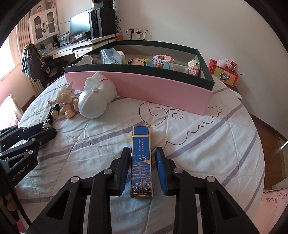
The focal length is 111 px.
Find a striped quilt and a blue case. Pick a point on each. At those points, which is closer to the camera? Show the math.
Striped quilt: at (206, 144), depth ≈ 12.2 cm
Blue case: at (141, 162), depth ≈ 10.1 cm
Depths: 10.1 < 12.2
Closer: blue case
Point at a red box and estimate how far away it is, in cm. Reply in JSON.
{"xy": [225, 74], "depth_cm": 80.5}
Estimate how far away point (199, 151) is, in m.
0.117
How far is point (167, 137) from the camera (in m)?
0.131
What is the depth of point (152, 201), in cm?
8.6
